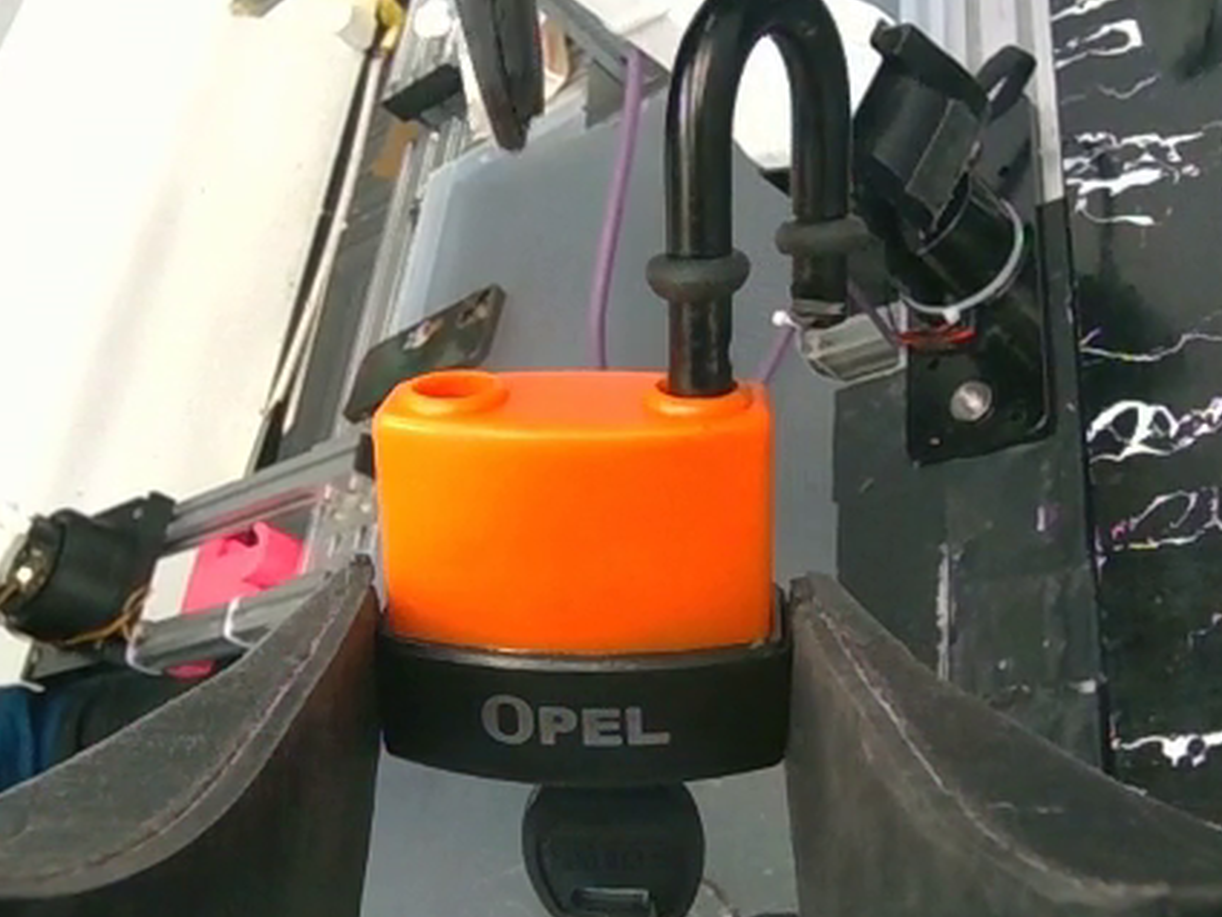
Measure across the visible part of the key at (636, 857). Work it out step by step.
True size ≈ 2.1 cm
Edges: (523, 857), (704, 857)
Size in pixels = 704 - 523 = 181 px
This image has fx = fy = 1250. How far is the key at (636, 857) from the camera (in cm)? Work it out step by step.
Depth = focal length * true size / size in pixels = 1250 * 2.1 / 181 = 14.5 cm
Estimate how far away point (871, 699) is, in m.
0.099
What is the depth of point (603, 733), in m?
0.133
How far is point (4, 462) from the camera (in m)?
2.189
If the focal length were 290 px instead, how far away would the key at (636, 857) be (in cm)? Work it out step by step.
Depth = focal length * true size / size in pixels = 290 * 2.1 / 181 = 3.4 cm
